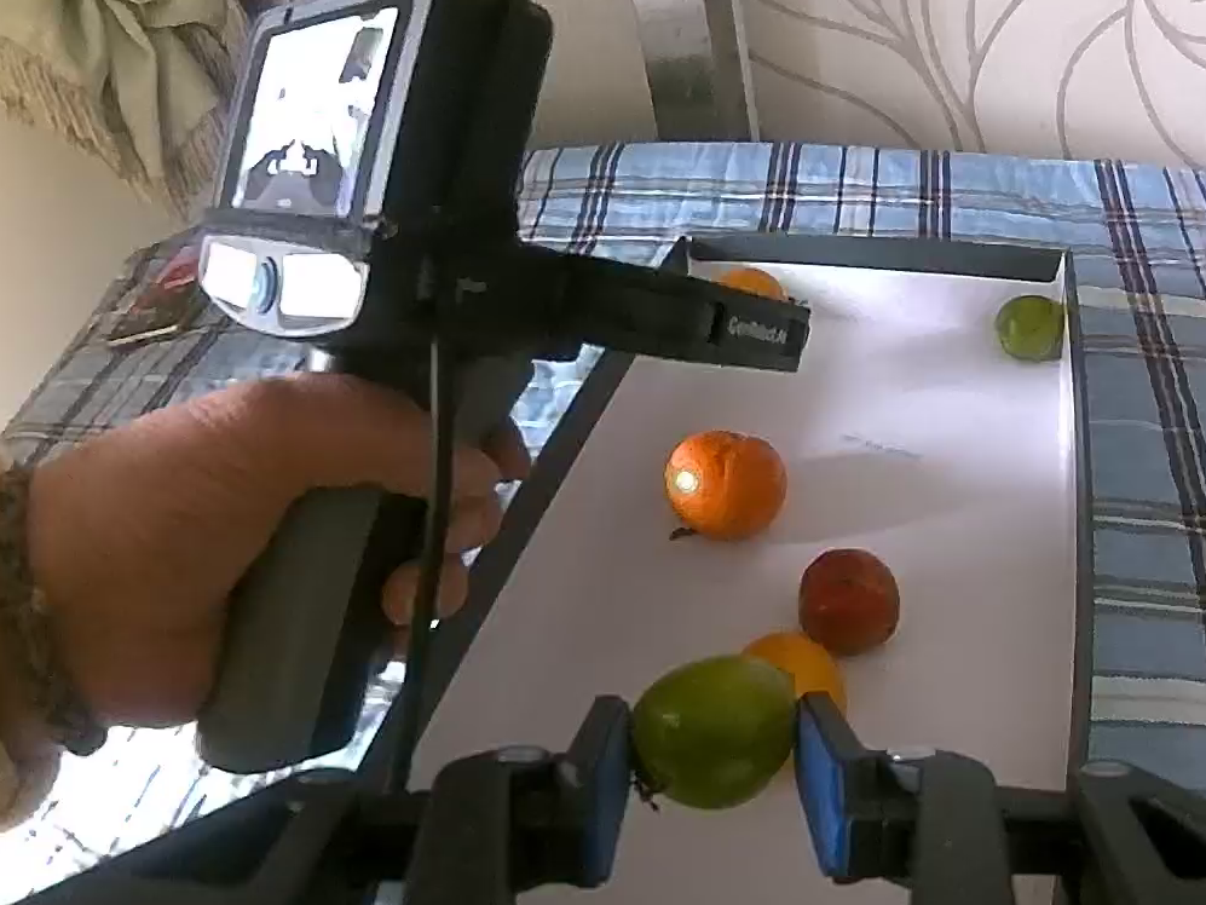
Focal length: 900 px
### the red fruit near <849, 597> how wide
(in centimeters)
2.9 centimeters

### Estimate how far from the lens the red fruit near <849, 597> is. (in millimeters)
247 millimeters

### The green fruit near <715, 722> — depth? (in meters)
0.130 meters

